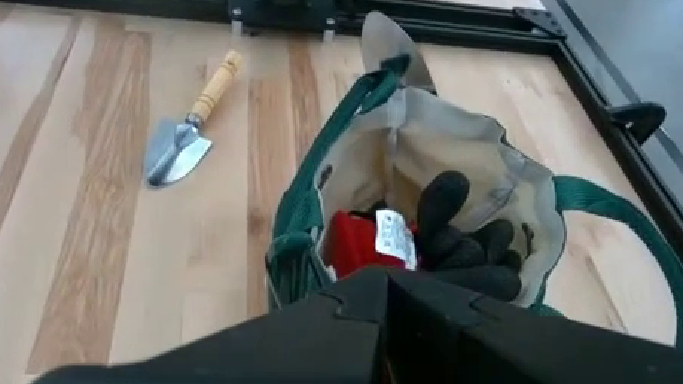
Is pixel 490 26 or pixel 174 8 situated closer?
pixel 174 8

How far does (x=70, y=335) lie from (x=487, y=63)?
0.533 metres

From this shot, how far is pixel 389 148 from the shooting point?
13.33 inches

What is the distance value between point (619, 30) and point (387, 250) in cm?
306.5

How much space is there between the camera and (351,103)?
0.309m

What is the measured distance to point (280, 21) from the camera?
55.2 centimetres

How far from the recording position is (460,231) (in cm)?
26.5

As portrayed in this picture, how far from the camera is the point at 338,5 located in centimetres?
58.9

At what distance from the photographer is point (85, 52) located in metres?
0.485

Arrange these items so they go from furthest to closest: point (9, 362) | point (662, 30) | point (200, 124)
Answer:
point (662, 30)
point (200, 124)
point (9, 362)

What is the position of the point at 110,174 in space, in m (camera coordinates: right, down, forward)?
(-0.190, -0.014, 0.395)

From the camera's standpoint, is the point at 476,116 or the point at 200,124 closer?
the point at 476,116

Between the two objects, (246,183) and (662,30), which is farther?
(662,30)

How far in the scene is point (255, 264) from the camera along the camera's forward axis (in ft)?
1.205

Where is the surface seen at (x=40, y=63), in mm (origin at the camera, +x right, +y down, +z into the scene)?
(-290, -124, 463)

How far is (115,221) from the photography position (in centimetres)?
36.8

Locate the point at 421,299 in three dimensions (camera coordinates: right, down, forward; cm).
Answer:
(1.3, 1.8, 7.8)

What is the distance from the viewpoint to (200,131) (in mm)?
443

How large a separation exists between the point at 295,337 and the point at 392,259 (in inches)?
7.50

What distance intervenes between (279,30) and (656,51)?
2.814m

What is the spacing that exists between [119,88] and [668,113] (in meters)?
2.550

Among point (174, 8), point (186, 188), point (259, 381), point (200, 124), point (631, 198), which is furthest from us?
point (174, 8)

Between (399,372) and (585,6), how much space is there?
10.756ft
